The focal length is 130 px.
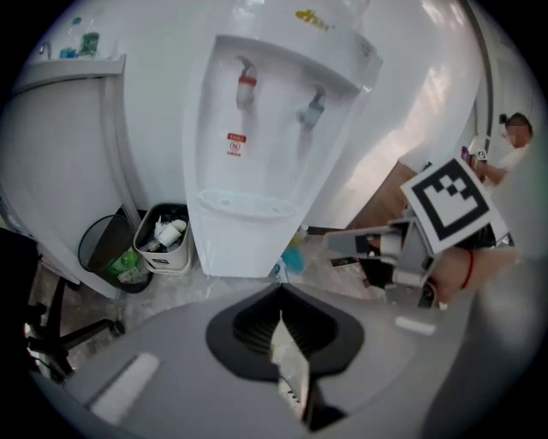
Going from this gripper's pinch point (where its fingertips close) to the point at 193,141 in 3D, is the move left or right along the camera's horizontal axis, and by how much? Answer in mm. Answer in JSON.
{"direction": "left", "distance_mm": 145}

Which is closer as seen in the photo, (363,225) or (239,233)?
(239,233)

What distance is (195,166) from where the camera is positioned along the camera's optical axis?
208mm

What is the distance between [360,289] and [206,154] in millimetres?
1031

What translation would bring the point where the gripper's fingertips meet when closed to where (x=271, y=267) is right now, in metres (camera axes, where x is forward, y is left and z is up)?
(0.409, 0.027, -0.145)

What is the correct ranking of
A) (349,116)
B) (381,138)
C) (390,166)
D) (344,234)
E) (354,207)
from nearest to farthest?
(344,234) → (349,116) → (381,138) → (390,166) → (354,207)

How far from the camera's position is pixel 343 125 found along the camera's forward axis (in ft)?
0.635

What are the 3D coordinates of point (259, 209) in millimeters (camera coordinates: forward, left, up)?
(276, 34, 21)

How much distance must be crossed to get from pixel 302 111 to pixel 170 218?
62.9 cm

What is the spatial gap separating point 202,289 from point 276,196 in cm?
49.3

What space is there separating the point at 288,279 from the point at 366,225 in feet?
2.160

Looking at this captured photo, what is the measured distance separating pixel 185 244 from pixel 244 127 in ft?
1.355

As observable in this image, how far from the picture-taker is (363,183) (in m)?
0.652

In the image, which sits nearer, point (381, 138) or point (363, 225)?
point (381, 138)

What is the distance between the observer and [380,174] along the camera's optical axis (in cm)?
62.4

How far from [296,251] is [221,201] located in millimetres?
564

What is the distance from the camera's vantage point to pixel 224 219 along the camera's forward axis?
298 millimetres

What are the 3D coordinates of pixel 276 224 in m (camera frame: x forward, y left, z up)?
(0.339, -0.002, -0.012)

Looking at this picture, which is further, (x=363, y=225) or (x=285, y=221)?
(x=363, y=225)

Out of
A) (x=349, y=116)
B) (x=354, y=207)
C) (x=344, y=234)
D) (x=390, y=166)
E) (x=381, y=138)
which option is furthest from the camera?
(x=354, y=207)

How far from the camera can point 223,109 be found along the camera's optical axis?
0.546 ft

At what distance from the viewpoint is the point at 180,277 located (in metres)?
0.460

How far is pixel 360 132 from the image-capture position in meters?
0.438

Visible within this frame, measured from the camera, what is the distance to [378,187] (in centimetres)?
70.0

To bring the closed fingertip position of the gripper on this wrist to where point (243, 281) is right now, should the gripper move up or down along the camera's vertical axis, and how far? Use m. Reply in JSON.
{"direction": "down", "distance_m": 0.233}

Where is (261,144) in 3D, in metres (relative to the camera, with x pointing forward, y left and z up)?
(0.223, 0.026, 0.142)

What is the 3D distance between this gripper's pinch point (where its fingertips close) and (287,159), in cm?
22.7
